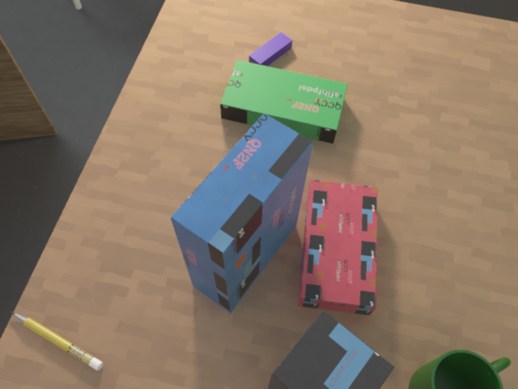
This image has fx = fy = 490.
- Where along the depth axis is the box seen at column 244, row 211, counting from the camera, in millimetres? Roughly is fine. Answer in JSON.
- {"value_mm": 465}
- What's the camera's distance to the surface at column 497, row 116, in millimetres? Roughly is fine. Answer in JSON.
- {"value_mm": 786}
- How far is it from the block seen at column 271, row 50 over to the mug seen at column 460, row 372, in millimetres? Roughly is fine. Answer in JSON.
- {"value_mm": 556}
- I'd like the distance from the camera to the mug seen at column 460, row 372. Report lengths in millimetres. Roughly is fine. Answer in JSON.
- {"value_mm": 585}
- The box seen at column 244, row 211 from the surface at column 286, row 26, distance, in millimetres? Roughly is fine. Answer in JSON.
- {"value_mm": 521}
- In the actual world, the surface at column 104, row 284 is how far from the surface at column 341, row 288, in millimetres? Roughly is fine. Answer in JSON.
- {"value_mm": 307}
